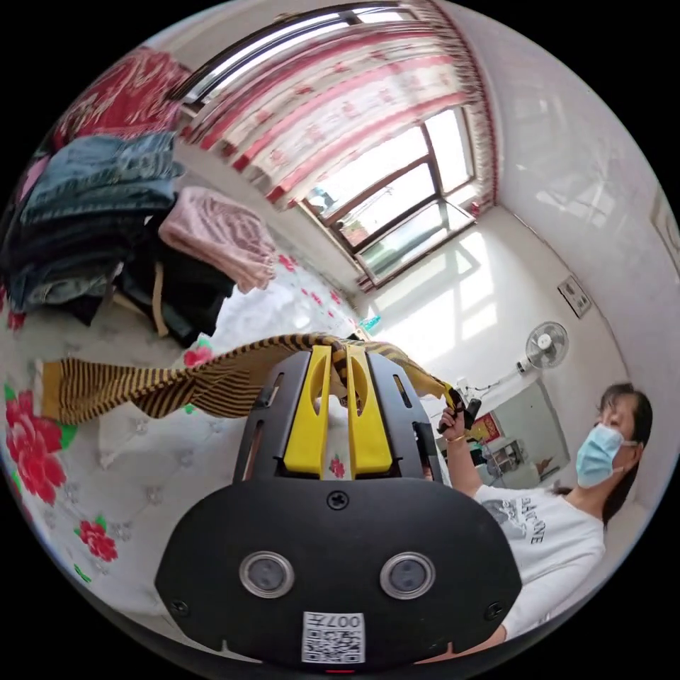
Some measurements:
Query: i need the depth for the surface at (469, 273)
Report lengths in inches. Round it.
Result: 81 inches
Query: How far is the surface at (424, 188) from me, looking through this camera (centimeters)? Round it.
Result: 174 centimeters
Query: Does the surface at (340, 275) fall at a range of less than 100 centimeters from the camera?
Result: Nope
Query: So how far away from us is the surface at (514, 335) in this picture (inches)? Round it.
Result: 72 inches
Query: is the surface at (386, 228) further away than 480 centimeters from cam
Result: Nope
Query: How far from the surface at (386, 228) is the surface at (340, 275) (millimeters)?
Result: 863 millimeters
